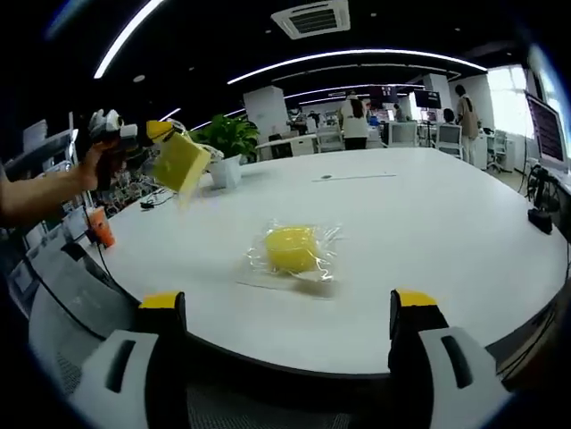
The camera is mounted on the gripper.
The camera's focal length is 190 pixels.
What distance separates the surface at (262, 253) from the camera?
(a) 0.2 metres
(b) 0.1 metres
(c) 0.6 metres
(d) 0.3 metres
d

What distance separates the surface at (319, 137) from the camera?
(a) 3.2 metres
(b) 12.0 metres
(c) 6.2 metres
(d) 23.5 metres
a

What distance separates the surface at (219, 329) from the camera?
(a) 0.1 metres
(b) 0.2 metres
b

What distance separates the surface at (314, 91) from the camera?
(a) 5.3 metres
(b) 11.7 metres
a

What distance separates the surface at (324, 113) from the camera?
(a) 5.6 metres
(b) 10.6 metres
a

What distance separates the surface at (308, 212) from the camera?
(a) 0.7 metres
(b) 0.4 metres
b

